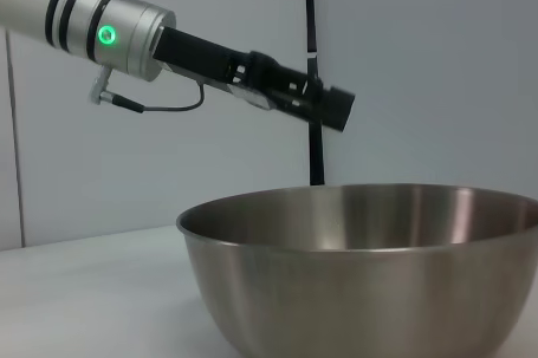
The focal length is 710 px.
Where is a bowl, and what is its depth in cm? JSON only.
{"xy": [369, 287], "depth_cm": 37.7}
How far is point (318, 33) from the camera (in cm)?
101.4
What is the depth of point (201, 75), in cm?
52.8
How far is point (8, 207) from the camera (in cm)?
85.1
